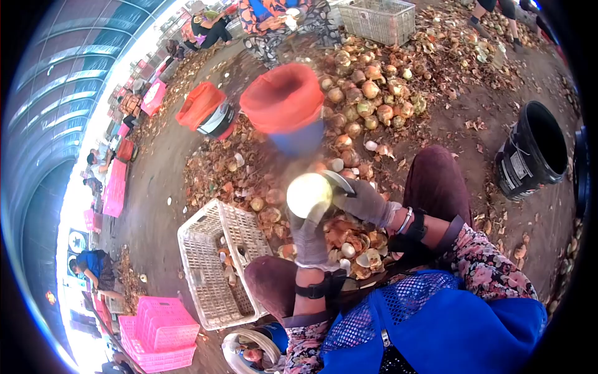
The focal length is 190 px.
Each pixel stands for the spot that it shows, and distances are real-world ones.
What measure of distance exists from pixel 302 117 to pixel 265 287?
57.7cm

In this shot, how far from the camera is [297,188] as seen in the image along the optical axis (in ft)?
1.162

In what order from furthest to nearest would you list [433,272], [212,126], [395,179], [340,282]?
[212,126] → [395,179] → [340,282] → [433,272]

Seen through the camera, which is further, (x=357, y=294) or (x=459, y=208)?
(x=357, y=294)

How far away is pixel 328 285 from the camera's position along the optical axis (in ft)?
1.122

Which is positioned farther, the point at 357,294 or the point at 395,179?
the point at 395,179

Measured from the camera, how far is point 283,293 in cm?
37.2

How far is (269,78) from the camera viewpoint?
791mm

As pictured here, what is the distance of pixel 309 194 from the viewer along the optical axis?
0.351 metres

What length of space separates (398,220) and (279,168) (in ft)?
2.534

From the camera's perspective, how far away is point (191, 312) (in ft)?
3.023

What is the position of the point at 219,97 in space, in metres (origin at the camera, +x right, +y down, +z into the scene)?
(-0.493, -0.491, 1.075)

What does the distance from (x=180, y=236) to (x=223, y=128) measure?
74.9cm

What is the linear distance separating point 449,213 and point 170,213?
5.801 feet

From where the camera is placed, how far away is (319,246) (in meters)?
0.348

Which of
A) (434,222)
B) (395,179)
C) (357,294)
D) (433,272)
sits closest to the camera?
(433,272)

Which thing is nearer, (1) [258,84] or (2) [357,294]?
(2) [357,294]

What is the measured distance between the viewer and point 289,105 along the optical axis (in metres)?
0.631

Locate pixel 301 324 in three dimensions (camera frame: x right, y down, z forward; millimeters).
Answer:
(7, 305, 306)

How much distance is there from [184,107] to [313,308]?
139.1 centimetres

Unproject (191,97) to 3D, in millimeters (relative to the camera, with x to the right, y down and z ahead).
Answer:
(-743, -546, 1118)

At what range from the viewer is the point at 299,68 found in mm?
698

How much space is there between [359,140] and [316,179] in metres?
0.616
